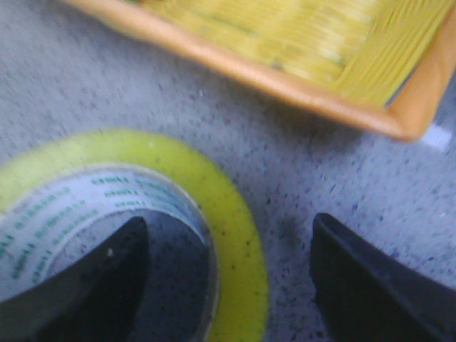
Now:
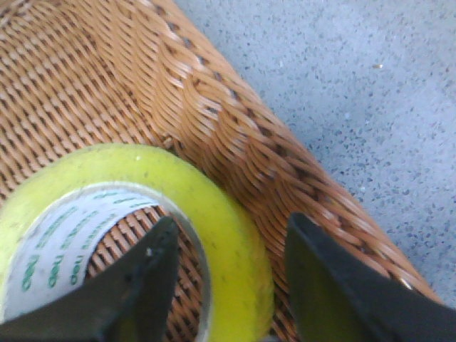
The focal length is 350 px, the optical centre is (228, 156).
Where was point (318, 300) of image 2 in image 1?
on the gripper
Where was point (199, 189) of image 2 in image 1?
moved
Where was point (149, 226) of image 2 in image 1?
on the gripper
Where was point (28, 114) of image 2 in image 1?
out of view
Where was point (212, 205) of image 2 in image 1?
moved
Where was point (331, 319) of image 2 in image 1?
on the gripper
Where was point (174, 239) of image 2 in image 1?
on the gripper
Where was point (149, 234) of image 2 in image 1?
on the gripper
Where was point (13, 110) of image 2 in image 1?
out of view
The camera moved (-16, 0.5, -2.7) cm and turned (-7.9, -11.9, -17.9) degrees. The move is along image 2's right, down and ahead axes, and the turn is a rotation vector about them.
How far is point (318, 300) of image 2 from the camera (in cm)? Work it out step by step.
Match in image 1: it moves with the camera, so can't triangulate
Estimated depth ≈ 8.7 cm
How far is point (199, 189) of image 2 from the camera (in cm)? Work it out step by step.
Match in image 1: it moved, so can't triangulate
Estimated depth ≈ 12.5 cm
